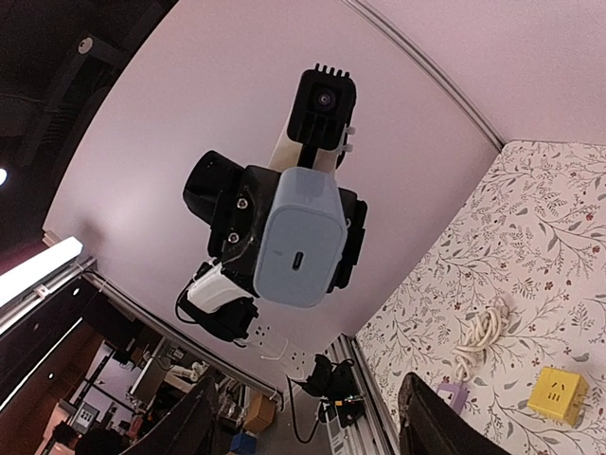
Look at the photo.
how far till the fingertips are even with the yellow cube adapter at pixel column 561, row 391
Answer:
Approx. 9.7 centimeters
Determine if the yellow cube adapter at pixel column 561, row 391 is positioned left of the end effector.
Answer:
No
